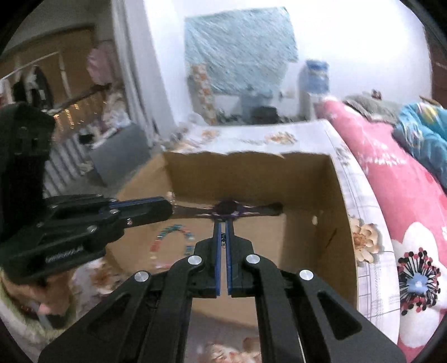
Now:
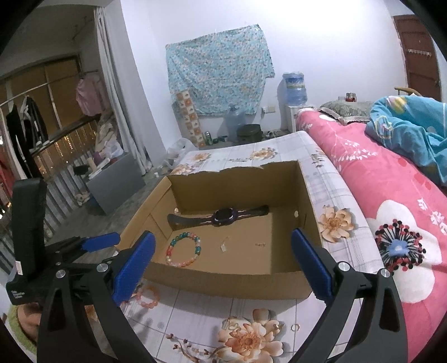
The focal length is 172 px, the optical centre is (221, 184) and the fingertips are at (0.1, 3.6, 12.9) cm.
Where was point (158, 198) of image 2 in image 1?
[150, 177]
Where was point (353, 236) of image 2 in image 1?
[377, 262]
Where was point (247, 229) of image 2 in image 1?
[252, 231]
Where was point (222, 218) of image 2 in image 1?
[223, 213]
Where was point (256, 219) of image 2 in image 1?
[265, 219]
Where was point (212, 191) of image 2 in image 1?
[214, 178]
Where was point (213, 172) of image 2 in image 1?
[219, 154]
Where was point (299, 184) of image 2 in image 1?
[328, 185]
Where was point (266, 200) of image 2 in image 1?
[281, 198]
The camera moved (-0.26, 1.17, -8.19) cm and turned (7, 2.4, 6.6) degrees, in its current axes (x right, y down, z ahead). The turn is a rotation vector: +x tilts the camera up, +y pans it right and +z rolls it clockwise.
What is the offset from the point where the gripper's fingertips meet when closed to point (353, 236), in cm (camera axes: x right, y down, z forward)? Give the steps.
Same point in image 1: (377, 262)
Lens distortion: too large to triangulate
Depth by eye ≈ 22.7 cm
Right of the camera ≈ 23.4 cm
Down from the camera ≈ 9.2 cm
From the fingertips = (right, down, depth) − fingertips = (23.4, 9.2, 22.7) − (0.1, 3.6, 12.9) = (23.3, 5.6, 9.8) cm
If I closed now, would that point be between the fingertips? no
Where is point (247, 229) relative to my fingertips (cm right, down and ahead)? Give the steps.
Same point in image 1: (252, 231)
Lens distortion: small
Corrected for the turn = (252, 231) rotated by (-7, -2.4, -6.6) degrees = (252, 250)
Shift in y = 250 − 229 = 21 px
Pixels from centre = 250 − 184 = 66 px
Depth = (focal length × move down − pixels from centre × move ahead) ÷ shift = (172 × 1.17 − 66 × (-8.19)) ÷ 21 = (201.24 − (-540.54)) ÷ 21 = 741.78 ÷ 21 = 35.3 cm
Right of the camera ≈ 5.5 cm
Down from the camera ≈ 9.6 cm
From the fingertips = (right, down, depth) − fingertips = (5.5, 9.6, 35.3) − (0.1, 3.6, 12.9) = (5.4, 6.0, 22.4) cm
If I closed now, would that point be between the fingertips? no
